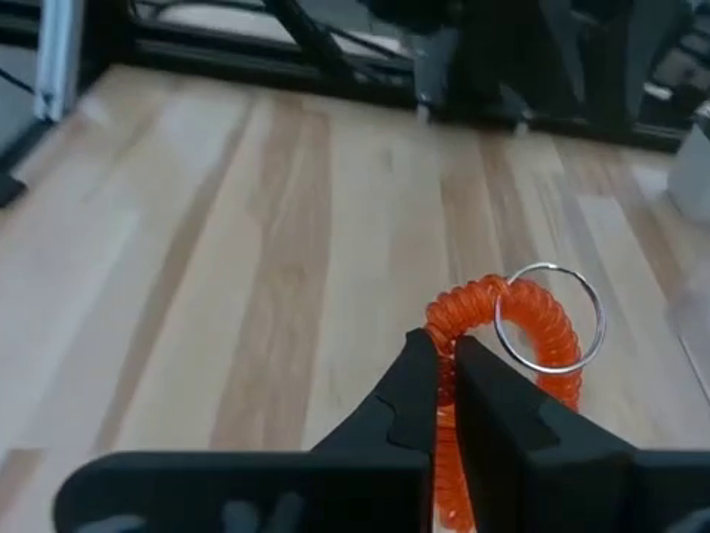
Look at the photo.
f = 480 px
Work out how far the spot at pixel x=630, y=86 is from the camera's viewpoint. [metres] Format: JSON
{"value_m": 0.195}
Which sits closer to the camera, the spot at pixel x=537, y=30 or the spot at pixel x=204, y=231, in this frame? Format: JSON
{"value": "spot at pixel x=537, y=30"}
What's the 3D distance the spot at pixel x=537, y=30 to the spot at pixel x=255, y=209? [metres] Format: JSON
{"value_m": 0.241}
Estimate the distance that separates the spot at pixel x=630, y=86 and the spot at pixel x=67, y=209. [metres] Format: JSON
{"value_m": 0.350}
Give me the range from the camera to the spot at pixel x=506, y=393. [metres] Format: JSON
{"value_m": 0.073}
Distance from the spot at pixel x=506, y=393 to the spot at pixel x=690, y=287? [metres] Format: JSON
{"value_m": 0.380}
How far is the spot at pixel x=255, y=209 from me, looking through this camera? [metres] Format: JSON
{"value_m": 0.369}
